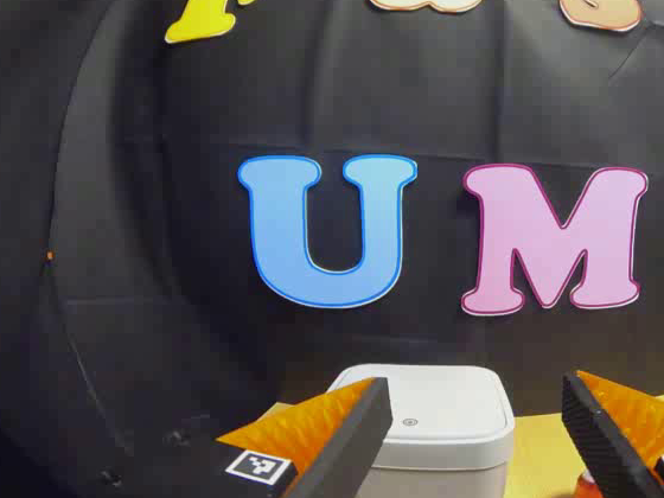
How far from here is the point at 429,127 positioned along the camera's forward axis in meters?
0.615

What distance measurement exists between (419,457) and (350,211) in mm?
471

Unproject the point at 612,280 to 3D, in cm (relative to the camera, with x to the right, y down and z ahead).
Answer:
(50.7, 8.4, 56.0)

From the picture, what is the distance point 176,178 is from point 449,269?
58.9 centimetres

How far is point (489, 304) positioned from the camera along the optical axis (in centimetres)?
63.7

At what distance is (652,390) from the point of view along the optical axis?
597 mm

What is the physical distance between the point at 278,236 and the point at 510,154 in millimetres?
455

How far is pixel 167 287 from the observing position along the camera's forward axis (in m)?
0.810

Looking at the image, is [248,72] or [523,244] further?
[248,72]

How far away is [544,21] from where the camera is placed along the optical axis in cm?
53.0

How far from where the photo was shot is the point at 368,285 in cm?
69.0

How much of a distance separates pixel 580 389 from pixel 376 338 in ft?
2.049

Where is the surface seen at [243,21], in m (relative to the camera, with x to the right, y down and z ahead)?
(-0.240, -0.515, 0.667)

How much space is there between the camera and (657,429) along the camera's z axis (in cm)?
6.8

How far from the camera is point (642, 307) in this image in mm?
560

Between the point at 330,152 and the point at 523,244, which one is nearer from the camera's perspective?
the point at 523,244

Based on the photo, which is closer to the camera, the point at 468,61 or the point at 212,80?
the point at 468,61

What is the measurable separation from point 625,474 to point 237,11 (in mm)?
931

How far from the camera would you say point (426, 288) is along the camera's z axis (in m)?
0.669

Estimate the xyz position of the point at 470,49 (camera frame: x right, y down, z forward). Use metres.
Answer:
(0.228, -0.420, 0.575)

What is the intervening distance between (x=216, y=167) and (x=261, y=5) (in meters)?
0.398
